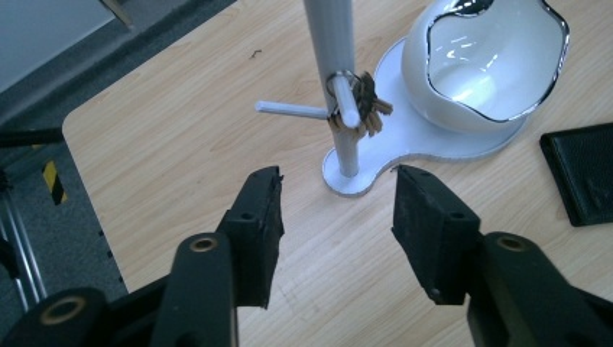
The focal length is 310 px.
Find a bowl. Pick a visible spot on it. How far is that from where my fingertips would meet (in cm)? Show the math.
Where the fingertips would meet: at (335, 191), depth ≈ 11.2 cm
Bowl: at (483, 54), depth ≈ 33.4 cm
Ahead = object depth − fingertip depth = 33.4 − 11.2 = 22.2 cm
Right of the fingertips ≈ 18.1 cm
Down from the fingertips ≈ -13.4 cm
Distance = √(ahead² + right² + down²) = √(22.2² + 18.1² + (-13.4)²) = 31.6 cm
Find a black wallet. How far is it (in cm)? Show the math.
Location: (577, 148)
Edge pixels: (575, 128), (590, 224)
Size in the image = √((590 − 575)² + (224 − 128)²) = 97 px
Actual size ≈ 9.3 cm
Distance = focal length × actual size ÷ size in the image = 310 × 9.3 ÷ 97 = 29.7 cm
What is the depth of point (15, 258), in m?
1.067
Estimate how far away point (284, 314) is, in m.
0.309
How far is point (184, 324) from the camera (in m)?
0.050
